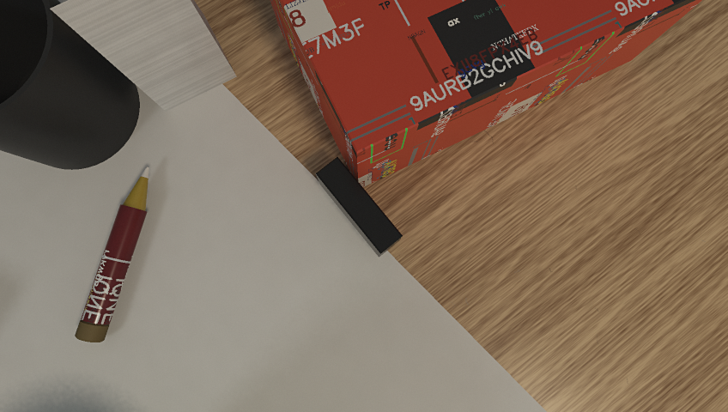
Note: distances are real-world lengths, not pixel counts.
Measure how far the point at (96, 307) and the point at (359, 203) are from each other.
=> About 155 mm.
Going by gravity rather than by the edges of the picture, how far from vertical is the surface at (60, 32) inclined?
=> About 1 deg.
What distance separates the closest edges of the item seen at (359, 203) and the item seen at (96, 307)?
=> About 101 mm.
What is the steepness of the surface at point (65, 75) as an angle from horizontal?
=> About 89 deg.
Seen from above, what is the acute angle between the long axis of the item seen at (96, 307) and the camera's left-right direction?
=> About 76 deg.
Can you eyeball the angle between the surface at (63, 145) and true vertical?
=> About 2 deg.
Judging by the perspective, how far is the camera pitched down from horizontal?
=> About 80 deg.
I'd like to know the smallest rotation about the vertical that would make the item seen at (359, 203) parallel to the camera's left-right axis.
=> About 51 deg.
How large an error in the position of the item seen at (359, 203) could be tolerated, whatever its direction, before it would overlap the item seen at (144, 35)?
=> About 89 mm.
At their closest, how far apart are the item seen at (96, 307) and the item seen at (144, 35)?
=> About 38 mm.
